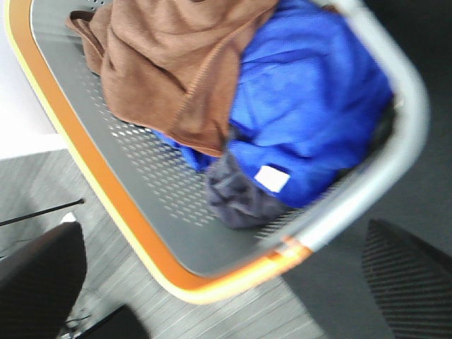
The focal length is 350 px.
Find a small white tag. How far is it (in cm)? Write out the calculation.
Position in the image: (272, 179)
Endpoints: (259, 170), (284, 185)
Span in pixels = √((284 − 259)² + (185 − 170)²) = 29 px
Physical span ≈ 3.0 cm
Depth = focal length × physical span ÷ span in pixels = 350 × 3.0 ÷ 29 = 36.2 cm
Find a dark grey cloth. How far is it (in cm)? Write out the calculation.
Position in the image: (233, 198)
Endpoints: (207, 170), (266, 224)
Span in pixels = √((266 − 207)² + (224 − 170)²) = 80 px
Physical span ≈ 9.5 cm
Depth = focal length × physical span ÷ span in pixels = 350 × 9.5 ÷ 80 = 41.6 cm
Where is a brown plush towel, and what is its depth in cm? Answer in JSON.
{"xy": [170, 70], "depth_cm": 39.1}
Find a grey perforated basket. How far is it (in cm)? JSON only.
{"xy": [212, 268], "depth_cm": 31.4}
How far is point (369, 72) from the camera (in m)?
0.306
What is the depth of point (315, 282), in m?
0.443
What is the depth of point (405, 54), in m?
0.344
